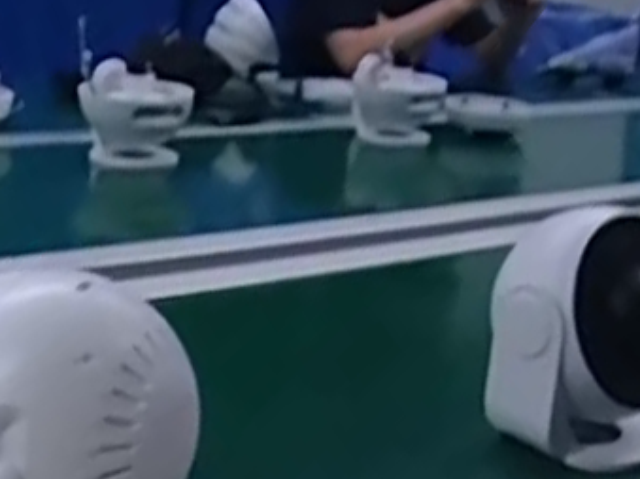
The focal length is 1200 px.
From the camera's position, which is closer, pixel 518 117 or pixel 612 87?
pixel 518 117

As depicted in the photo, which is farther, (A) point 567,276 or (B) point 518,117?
(B) point 518,117

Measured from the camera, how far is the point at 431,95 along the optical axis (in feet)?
4.742

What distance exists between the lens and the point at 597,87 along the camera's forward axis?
219.8 cm

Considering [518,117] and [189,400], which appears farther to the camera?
[518,117]

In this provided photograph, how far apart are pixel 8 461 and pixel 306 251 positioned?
0.521m

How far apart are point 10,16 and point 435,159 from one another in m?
1.206

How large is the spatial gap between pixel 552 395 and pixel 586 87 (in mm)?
1669

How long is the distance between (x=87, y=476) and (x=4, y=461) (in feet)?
0.094

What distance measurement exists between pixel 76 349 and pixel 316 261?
497 millimetres

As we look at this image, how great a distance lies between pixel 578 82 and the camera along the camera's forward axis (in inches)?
86.57

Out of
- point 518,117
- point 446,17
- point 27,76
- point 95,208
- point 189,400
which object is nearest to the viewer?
point 189,400

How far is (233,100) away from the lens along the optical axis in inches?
61.32

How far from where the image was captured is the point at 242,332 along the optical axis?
0.913m

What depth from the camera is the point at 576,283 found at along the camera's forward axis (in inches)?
23.59

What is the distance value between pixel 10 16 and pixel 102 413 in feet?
7.194

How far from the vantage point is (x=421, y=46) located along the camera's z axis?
6.639ft

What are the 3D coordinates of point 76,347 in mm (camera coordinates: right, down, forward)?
(-87, 39, 429)

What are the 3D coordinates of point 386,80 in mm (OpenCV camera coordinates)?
(78, -188, 1419)

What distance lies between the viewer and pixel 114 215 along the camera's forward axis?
4.163 feet

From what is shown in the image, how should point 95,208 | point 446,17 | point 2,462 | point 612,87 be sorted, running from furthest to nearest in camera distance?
point 612,87 > point 446,17 > point 95,208 > point 2,462

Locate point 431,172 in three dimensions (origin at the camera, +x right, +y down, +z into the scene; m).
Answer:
(0.153, -0.092, 1.648)

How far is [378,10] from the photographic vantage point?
6.410 ft
